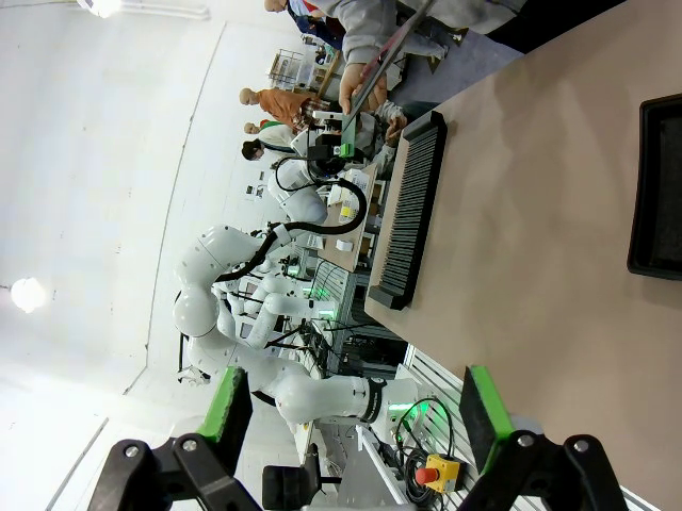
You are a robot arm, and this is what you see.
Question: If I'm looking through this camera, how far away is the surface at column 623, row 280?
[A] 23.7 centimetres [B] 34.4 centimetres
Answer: [B]

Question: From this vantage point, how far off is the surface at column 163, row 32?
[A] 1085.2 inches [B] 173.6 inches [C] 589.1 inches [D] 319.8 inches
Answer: [B]

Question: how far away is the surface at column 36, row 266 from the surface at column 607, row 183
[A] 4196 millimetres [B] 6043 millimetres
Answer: [B]

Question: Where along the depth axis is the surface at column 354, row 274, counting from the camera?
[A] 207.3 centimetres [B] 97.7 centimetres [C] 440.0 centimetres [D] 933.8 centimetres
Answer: [A]

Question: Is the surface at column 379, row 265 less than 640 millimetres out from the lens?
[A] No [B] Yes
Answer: [A]

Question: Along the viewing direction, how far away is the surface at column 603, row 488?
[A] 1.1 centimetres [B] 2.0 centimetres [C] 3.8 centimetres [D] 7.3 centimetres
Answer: [D]

